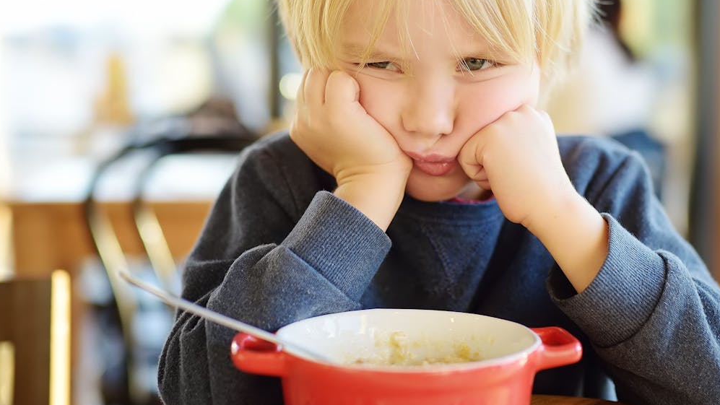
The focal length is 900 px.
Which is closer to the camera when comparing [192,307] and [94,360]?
[192,307]

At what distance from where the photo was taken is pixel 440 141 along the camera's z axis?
0.72 metres

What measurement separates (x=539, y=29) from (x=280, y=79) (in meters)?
3.17

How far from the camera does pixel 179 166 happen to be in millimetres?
3206

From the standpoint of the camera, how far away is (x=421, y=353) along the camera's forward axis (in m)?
0.60

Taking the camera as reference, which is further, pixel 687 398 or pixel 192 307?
pixel 687 398

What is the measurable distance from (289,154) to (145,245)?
4.32ft

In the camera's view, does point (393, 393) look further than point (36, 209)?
No

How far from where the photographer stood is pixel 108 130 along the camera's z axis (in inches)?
167

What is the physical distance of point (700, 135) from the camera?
347 cm

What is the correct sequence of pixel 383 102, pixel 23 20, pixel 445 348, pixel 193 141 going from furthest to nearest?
pixel 23 20 > pixel 193 141 > pixel 383 102 > pixel 445 348

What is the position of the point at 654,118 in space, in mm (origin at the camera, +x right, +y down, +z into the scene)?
(1211, -343, 3619)

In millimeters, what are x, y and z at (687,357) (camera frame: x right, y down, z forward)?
(233, 111, 632)

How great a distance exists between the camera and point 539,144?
0.71 meters

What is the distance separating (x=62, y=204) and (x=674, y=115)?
244 centimetres

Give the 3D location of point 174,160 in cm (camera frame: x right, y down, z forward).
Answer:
(-66, -15, 331)

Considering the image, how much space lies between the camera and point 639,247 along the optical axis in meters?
0.65

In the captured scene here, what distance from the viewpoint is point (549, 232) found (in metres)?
0.67

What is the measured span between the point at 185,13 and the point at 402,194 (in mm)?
3609

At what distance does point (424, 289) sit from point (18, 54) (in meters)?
3.80

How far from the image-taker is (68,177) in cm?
278

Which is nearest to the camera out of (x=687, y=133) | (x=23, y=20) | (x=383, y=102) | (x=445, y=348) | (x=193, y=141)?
(x=445, y=348)

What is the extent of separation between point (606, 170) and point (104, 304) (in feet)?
6.02
